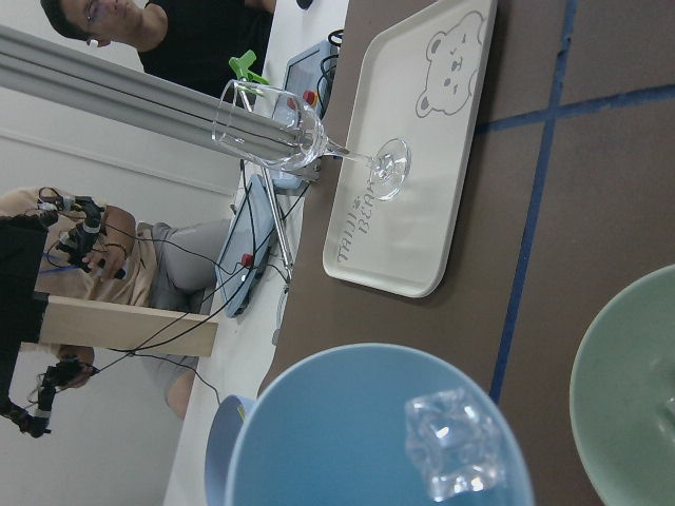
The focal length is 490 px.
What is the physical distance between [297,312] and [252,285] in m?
0.430

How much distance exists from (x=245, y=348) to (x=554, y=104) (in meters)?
0.861

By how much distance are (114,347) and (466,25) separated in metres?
1.058

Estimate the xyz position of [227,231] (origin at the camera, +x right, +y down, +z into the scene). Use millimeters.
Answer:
(-333, -74, 1474)

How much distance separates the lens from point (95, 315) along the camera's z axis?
115.1 cm

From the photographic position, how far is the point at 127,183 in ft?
7.759

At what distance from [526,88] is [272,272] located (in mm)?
725

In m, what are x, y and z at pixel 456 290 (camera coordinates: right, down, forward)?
(0.105, 0.031, 0.437)

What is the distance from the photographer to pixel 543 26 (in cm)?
40.8

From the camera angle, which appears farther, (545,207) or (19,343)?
(19,343)

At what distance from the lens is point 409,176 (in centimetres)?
52.3

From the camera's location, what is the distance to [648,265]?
0.992 ft

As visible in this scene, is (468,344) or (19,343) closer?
(468,344)

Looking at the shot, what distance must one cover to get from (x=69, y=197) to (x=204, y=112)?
30.28 inches

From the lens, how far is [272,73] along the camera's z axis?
1311 mm

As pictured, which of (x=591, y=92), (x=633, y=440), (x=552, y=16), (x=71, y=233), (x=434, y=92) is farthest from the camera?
(x=71, y=233)

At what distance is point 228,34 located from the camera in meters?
1.603

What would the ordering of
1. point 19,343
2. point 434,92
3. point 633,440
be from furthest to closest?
point 19,343
point 434,92
point 633,440

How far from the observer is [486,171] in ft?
1.421

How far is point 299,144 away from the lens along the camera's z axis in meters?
0.489

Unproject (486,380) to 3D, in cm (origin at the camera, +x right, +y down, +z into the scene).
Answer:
(11.8, 9.9, 39.1)

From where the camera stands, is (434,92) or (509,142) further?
(434,92)

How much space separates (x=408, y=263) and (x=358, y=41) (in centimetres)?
36.8
